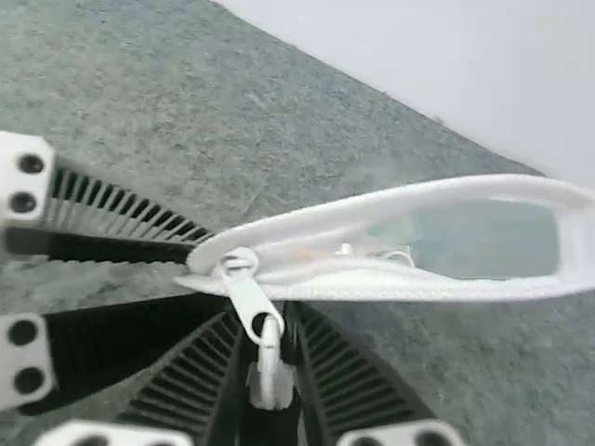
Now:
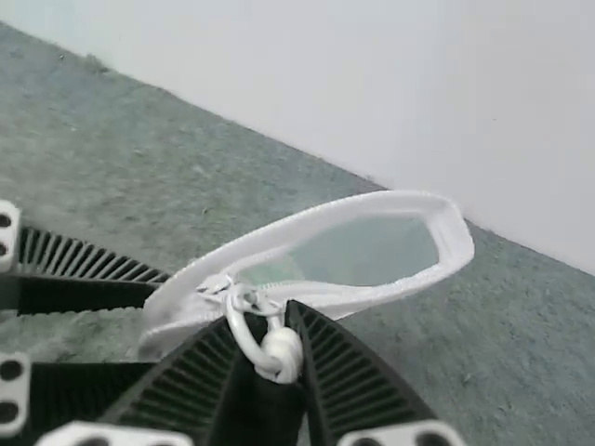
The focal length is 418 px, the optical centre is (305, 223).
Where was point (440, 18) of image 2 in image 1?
out of view
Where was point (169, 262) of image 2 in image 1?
[217, 196]
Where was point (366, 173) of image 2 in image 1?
[435, 114]
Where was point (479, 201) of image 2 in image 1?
[562, 154]
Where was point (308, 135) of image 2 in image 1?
[373, 65]
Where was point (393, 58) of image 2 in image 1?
out of view
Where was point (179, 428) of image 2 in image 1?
on the gripper
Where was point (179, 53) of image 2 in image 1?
out of view
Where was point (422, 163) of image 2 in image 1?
[502, 105]
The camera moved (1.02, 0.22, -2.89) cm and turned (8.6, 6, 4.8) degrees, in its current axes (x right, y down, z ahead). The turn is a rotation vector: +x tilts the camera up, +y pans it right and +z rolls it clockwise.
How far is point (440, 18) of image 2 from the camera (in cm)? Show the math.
Same point in image 1: out of view, so can't triangulate
Depth by eye ≈ 42.0 cm
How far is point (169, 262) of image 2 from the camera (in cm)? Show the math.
Same point in image 1: (217, 196)
Lens distortion: small
Corrected for the turn = (217, 196) rotated by (-8.6, -6, -4.8) degrees = (170, 269)
Shift in y = 269 − 262 = 7 px, too small to triangulate
Depth by eye ≈ 38.0 cm
